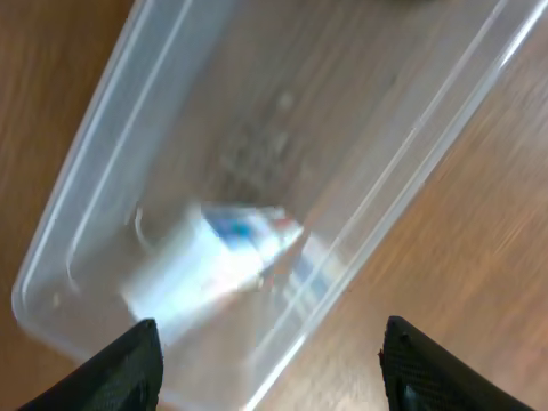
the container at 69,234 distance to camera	18.7 cm
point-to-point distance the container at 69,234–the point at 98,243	4.8 cm
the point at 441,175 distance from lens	25.3 cm
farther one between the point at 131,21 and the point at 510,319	The point at 510,319
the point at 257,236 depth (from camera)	26.8 cm
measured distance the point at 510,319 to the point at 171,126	28.7 cm
